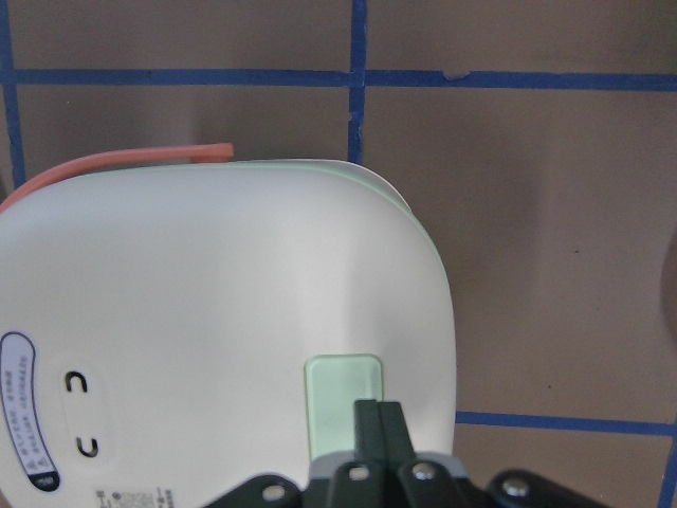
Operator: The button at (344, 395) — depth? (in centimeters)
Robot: 16.5 cm.
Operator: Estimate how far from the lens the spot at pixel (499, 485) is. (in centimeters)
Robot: 10.6 cm.
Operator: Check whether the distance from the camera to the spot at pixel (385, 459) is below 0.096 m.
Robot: Nope.
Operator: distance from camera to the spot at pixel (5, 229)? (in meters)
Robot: 0.173 m.
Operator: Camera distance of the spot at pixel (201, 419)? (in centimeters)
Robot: 17.2 cm.
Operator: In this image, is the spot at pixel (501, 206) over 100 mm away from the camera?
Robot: Yep.
